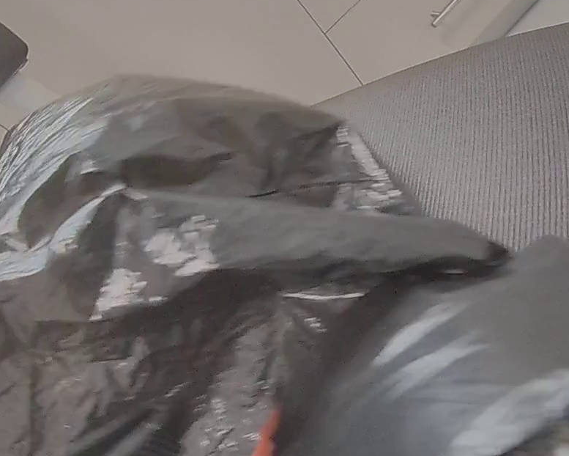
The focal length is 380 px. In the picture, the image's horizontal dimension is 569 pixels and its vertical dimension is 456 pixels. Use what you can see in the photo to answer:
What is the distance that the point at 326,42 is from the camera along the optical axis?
0.535 m

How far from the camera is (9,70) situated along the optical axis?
256 mm

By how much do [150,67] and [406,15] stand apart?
0.419 metres

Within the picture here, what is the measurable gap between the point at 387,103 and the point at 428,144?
0.139 ft

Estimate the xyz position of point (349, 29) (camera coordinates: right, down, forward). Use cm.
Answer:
(9.8, -30.7, 53.8)

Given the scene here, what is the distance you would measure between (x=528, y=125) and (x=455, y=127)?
1.26 inches

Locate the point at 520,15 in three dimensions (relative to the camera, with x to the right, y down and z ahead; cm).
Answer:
(53.2, -48.5, 69.4)

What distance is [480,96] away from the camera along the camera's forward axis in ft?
0.511

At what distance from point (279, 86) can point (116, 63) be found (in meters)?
0.233

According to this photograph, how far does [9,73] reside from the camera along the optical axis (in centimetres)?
25.7

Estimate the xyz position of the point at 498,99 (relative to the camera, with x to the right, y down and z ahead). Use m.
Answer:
(0.095, -0.057, 0.148)

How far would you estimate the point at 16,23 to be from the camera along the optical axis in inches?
13.90

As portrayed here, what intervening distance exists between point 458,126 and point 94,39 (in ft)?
1.425

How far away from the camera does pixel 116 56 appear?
1.396ft

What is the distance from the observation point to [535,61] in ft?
0.478

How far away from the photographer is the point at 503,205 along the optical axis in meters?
0.124

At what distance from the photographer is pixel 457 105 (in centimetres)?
16.0

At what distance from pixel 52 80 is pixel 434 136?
451 millimetres
